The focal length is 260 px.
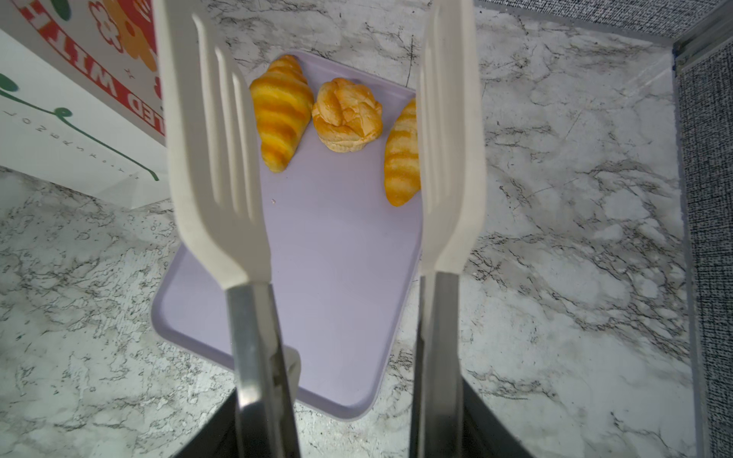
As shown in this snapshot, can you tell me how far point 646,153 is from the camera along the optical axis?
351 millimetres

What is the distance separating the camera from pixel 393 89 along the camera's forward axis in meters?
0.36

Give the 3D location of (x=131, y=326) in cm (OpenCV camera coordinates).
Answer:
(-25.7, 11.5, 29.4)

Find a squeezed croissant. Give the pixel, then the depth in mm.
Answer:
(281, 115), 307 mm

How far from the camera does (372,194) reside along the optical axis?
328mm

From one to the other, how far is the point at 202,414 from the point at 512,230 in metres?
0.41

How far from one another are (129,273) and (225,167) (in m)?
0.34

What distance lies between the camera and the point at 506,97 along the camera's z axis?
366 millimetres

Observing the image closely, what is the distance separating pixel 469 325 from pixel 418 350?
0.885 ft

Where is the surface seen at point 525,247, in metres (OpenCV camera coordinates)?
(0.213, 0.032, 0.320)

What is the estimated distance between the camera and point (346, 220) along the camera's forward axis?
32.0 centimetres

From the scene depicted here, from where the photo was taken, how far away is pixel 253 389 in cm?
6.4

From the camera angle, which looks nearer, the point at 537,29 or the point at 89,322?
the point at 89,322

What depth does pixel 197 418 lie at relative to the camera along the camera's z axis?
27.6cm

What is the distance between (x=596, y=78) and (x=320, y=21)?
41.5 cm

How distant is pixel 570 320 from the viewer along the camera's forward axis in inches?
11.90

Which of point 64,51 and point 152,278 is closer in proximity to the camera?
point 64,51

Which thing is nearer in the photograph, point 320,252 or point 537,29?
point 320,252
